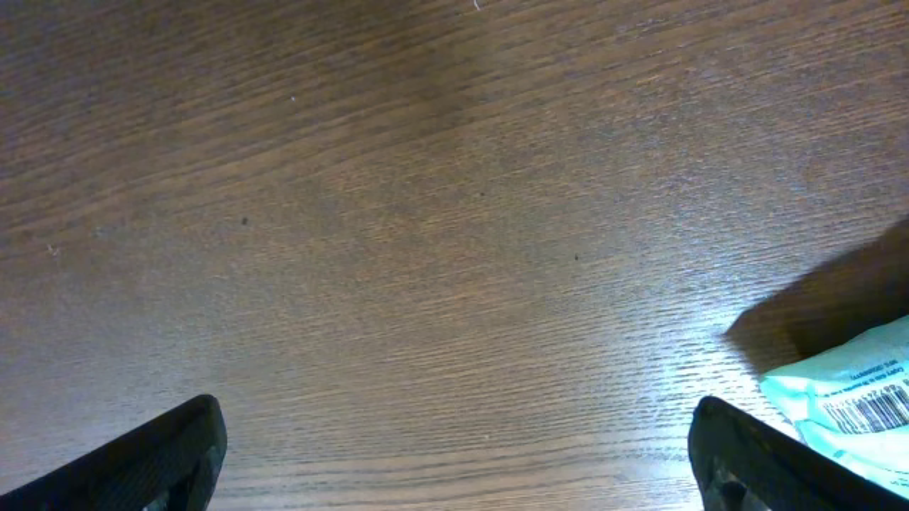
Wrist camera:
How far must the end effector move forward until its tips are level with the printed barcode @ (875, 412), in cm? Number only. 4.5
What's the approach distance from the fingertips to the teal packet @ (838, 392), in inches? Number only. 2.1
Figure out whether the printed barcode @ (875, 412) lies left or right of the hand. right
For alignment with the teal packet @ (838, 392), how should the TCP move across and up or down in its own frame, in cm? right 13.3 and down 3.8
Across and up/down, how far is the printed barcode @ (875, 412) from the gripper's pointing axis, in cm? right 14.1 and down 4.0
